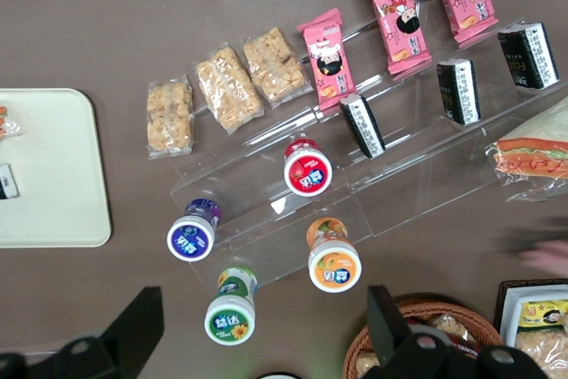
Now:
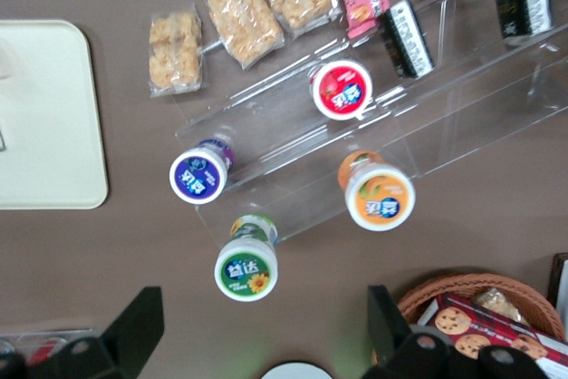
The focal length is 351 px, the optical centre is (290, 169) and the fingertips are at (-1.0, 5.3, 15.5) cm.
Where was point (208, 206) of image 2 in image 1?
[199, 261]
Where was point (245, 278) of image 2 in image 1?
[228, 328]
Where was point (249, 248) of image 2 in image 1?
[232, 306]
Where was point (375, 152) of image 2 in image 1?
[336, 218]
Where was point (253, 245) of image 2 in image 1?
[235, 302]
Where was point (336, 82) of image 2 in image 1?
[303, 168]
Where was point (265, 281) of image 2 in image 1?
[245, 330]
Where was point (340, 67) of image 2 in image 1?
[306, 156]
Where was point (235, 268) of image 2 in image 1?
[220, 321]
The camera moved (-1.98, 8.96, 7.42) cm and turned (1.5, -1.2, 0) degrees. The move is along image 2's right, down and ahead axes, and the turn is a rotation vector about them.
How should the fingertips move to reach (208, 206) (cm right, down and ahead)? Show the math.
Match in image 1: (199, 261)
Lens distortion: small
Corrected for the turn = (199, 261) rotated by (-1.5, 1.2, 0) degrees = (206, 270)
Parallax in y = 270 - 206 = 64 px
Pixels from centre = 270 - 169 = 101 px
Depth = (focal length * move down - pixels from centre * move ahead) / parallax = (351 * 8.96 - 101 * 7.42) / 64 = (3144.96 - 749.42) / 64 = 2395.54 / 64 = 37.4 cm
Right of the camera = (x - centre x) * depth / focal length = (208 - 290) * 37.4 / 351 = -8.7 cm
Down from the camera = (y - centre y) * depth / focal length = (206 - 169) * 37.4 / 351 = 3.9 cm
Offset = (right, down, depth) - fingertips = (-8.7, 3.9, 37.4) - (-1.0, 5.3, 15.5) = (-7.7, -1.4, 21.9) cm
Would closing now pinch that exact spot? no
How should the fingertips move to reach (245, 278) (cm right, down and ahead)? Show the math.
Match in image 1: (228, 328)
Lens distortion: small
Corrected for the turn = (228, 328) rotated by (-1.5, 1.2, 0) degrees = (235, 339)
Parallax in y = 339 - 278 = 61 px
Pixels from centre = 339 - 169 = 170 px
Depth = (focal length * move down - pixels from centre * move ahead) / parallax = (351 * 8.96 - 170 * 7.42) / 61 = (3144.96 - 1261.4) / 61 = 1883.56 / 61 = 30.9 cm
Right of the camera = (x - centre x) * depth / focal length = (245 - 290) * 30.9 / 351 = -4.0 cm
Down from the camera = (y - centre y) * depth / focal length = (278 - 169) * 30.9 / 351 = 9.6 cm
Offset = (right, down, depth) - fingertips = (-4.0, 9.6, 30.9) - (-1.0, 5.3, 15.5) = (-3.0, 4.3, 15.4) cm
Would closing now pinch that exact spot? no
